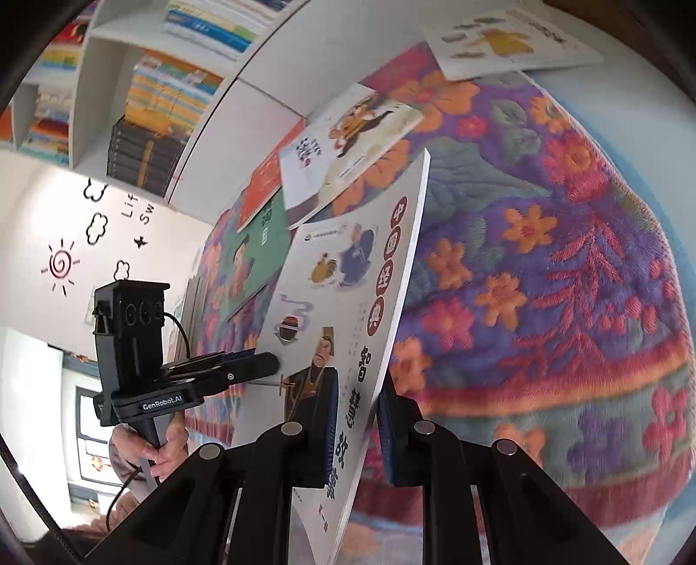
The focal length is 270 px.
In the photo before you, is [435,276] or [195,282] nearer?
[435,276]

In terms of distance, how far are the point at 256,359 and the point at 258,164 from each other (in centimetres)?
53.6

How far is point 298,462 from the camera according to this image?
68mm

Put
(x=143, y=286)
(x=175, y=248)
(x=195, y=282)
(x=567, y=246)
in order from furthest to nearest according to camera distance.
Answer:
(x=175, y=248) > (x=195, y=282) > (x=143, y=286) > (x=567, y=246)

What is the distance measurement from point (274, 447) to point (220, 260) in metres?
0.483

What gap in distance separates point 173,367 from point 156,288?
0.260ft

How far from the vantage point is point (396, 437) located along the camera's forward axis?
7.5 centimetres

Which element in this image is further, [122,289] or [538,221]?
[122,289]

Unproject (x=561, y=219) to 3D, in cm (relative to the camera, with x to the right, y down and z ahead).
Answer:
(9.9, -4.2, 9.2)

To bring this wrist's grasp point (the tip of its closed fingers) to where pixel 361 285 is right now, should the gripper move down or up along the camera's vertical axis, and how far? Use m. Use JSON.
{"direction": "up", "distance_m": 0.050}

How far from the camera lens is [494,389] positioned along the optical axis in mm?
102

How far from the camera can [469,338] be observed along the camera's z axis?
0.118m

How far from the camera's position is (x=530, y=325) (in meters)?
0.098

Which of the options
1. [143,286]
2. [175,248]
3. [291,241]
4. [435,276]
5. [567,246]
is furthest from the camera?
[175,248]

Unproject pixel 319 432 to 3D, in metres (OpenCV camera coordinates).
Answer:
(-0.010, 0.039, 0.078)

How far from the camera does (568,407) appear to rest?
0.075 m

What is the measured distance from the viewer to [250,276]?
0.322 meters

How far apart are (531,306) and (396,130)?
0.620 ft

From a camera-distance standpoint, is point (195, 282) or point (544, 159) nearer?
point (544, 159)

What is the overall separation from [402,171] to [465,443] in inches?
7.16

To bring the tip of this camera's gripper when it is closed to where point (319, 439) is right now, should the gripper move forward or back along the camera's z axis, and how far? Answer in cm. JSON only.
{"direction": "back", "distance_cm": 5.4}

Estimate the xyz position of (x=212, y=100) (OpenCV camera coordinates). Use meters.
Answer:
(-0.275, -0.411, 0.358)

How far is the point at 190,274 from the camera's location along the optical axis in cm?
81.2

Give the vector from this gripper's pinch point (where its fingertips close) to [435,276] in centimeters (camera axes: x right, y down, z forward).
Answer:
(4.5, -5.3, 1.1)

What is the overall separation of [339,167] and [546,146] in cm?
19.2

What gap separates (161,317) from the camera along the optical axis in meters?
0.221

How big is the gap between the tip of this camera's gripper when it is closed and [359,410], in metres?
0.020
